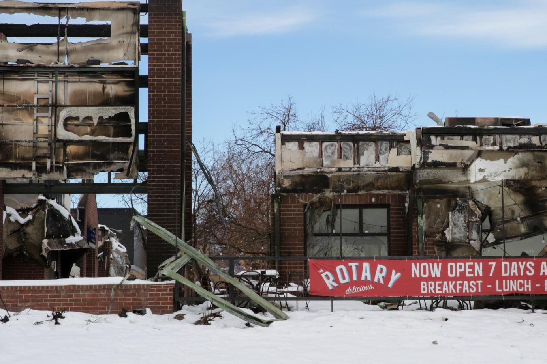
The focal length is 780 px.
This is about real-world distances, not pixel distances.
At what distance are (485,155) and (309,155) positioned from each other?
4.28 metres

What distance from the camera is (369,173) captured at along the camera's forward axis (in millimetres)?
19187

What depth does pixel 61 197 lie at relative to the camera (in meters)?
30.5

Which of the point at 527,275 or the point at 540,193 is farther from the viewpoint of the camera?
the point at 540,193

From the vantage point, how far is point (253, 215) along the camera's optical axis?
1532 inches

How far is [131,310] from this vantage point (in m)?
15.1

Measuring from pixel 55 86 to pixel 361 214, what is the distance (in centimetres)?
799

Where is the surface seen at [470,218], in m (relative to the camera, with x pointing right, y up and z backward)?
(4.77, -0.88, -18.72)

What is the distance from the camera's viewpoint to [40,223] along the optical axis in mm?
23409

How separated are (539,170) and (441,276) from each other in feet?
15.4

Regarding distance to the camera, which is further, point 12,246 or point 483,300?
point 12,246

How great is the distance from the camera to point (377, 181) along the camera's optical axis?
1922cm

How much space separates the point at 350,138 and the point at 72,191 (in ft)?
22.3

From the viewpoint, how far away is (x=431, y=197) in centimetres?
1869

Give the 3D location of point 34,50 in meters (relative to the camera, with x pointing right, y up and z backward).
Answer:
(-5.49, 3.04, -17.93)

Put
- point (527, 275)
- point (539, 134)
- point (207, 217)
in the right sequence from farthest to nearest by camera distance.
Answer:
point (207, 217) → point (539, 134) → point (527, 275)

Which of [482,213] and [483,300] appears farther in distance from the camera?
[482,213]

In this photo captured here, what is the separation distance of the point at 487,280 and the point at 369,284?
2.42 metres

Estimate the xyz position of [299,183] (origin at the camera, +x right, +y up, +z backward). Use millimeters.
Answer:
(635, -29, -19186)

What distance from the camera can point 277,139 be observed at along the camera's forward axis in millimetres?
19075

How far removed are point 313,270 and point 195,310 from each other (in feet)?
8.20

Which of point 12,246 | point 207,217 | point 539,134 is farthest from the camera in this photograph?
point 207,217

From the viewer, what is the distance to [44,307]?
1491cm
